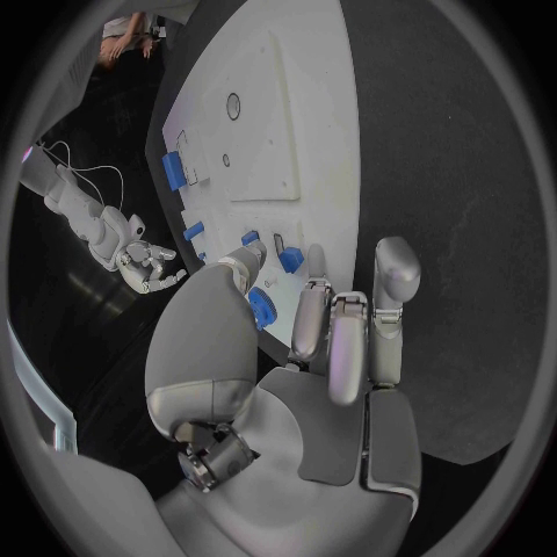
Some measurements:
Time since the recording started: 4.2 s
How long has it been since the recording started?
4.2 seconds
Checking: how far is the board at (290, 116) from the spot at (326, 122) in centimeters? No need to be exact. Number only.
3
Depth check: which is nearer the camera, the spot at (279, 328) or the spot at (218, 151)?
spot at (218, 151)
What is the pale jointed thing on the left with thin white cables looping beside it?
It is a robot arm with a hand.
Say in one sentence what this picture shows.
A grey robot hand is seen up close in front of a white board with several blue pieces on it, with another robot hand off to the left.
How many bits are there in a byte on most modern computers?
Eight bits
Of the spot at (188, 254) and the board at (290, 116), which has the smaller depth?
board at (290, 116)
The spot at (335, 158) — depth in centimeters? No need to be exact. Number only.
9
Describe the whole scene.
A wide, round-edged camera view shows a large grey robot hand in the foreground, reaching over a white surface with small blue pieces and a few outlined shapes. A second robot arm and hand are on the left over a dark, shiny floor. Part of a person can be seen near the top left.
